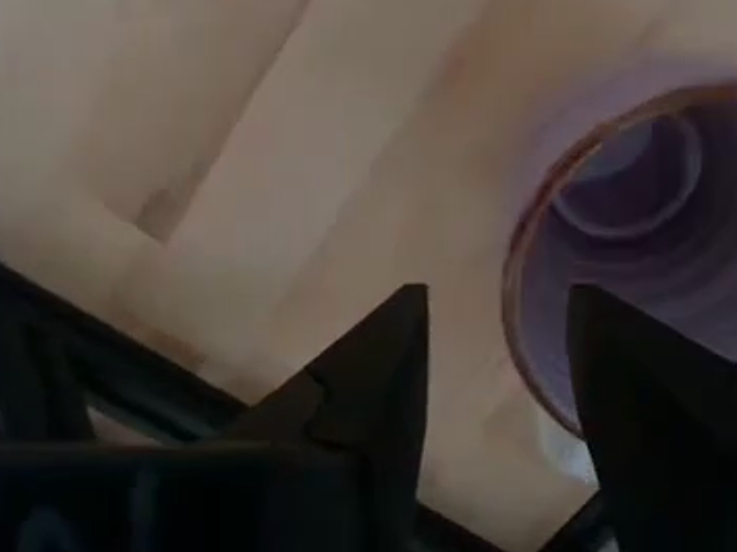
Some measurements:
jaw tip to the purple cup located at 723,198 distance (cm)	14.4
